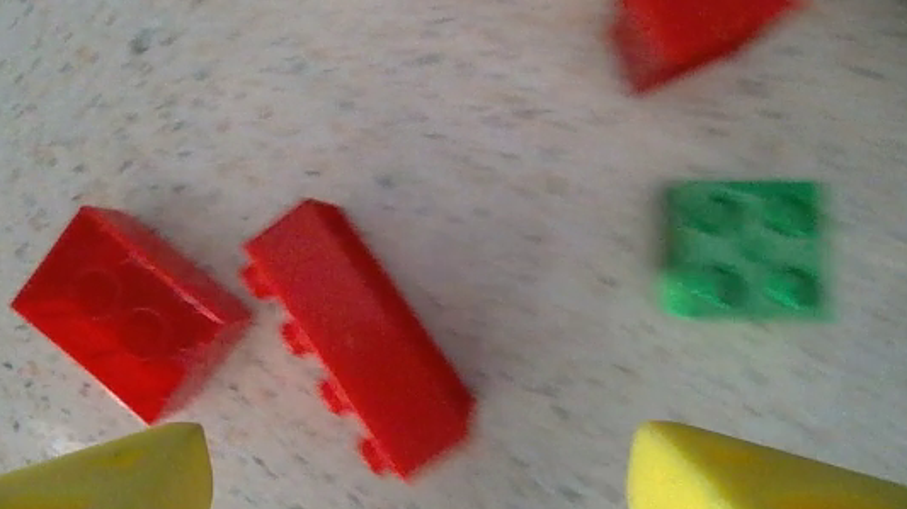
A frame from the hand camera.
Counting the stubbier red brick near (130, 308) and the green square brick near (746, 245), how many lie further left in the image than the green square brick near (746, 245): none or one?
One
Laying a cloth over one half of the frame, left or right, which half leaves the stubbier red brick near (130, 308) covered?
Left
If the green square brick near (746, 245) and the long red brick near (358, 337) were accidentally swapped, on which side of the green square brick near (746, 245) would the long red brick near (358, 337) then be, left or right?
Right
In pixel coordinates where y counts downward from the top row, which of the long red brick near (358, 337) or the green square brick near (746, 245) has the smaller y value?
The green square brick
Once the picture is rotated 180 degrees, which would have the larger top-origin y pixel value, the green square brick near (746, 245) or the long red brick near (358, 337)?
The green square brick
